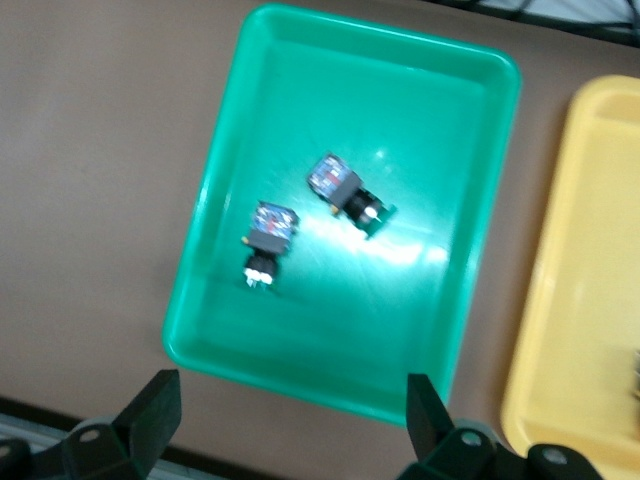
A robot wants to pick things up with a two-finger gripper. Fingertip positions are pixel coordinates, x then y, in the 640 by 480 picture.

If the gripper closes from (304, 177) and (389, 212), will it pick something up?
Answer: Yes

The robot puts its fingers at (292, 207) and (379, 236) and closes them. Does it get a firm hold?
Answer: No

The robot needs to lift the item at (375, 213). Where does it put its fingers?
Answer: [[323, 218], [368, 175]]

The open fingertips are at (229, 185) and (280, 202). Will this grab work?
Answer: No

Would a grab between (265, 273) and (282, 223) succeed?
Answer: No

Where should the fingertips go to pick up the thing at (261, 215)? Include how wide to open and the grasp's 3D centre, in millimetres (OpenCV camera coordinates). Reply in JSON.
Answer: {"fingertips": [[239, 234], [297, 259]], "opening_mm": 59, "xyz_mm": [-49, 5, 353]}

